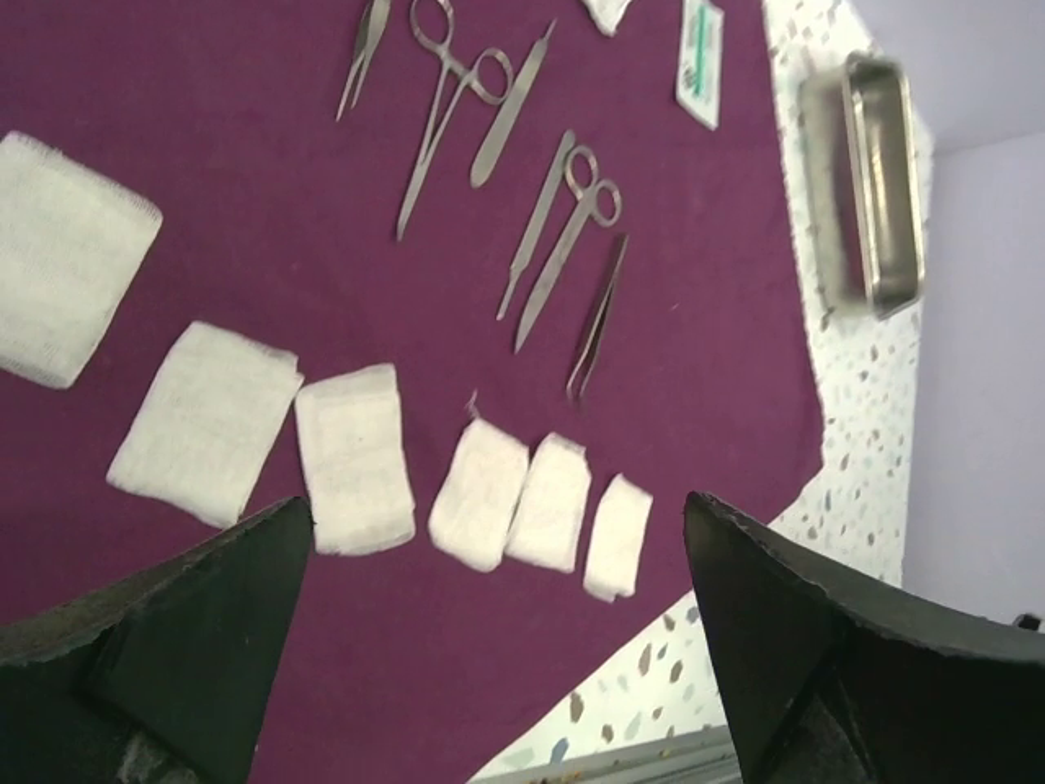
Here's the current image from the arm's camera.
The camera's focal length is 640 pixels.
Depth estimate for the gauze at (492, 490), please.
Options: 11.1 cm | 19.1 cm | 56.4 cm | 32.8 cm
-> 32.8 cm
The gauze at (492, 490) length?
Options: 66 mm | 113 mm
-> 66 mm
